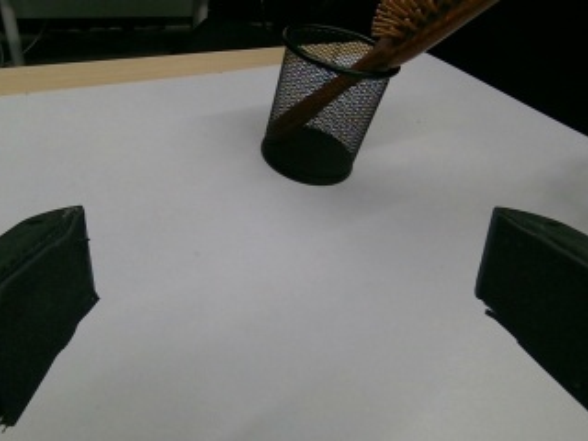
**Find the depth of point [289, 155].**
0.318 m

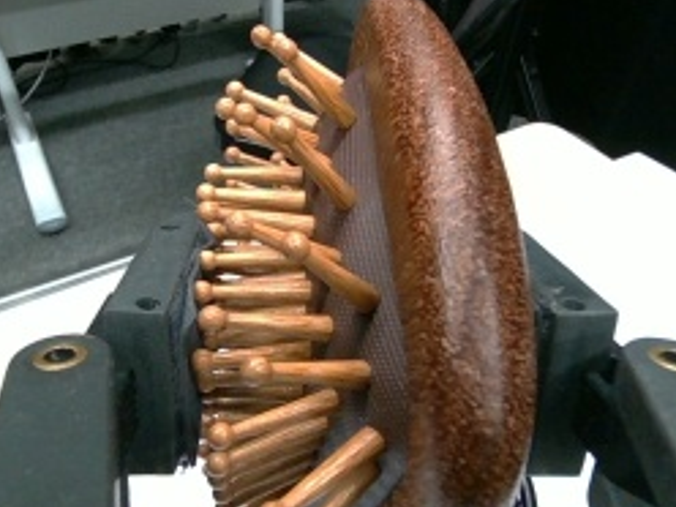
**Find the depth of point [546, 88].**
1.474 m

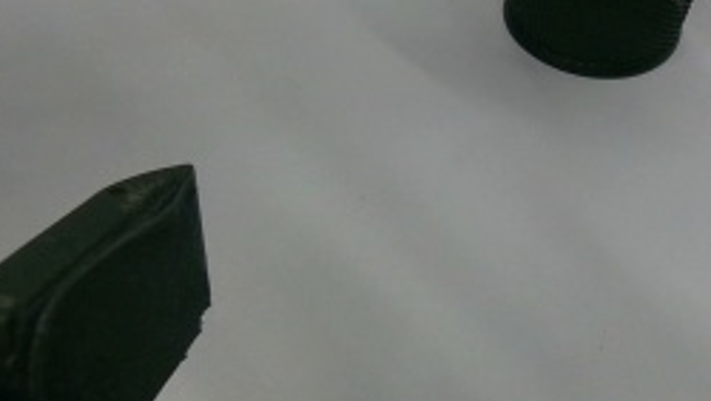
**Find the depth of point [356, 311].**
0.203 m

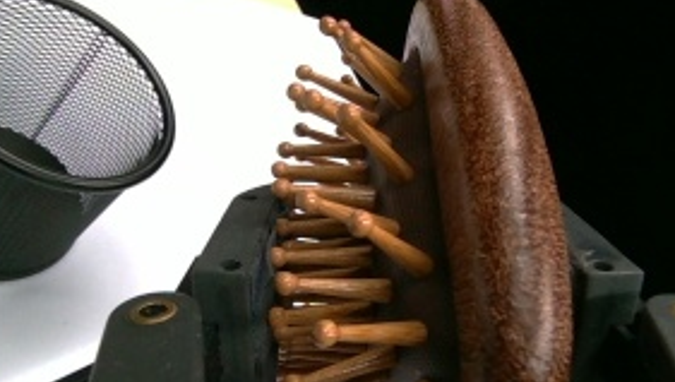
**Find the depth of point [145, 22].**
0.396 m

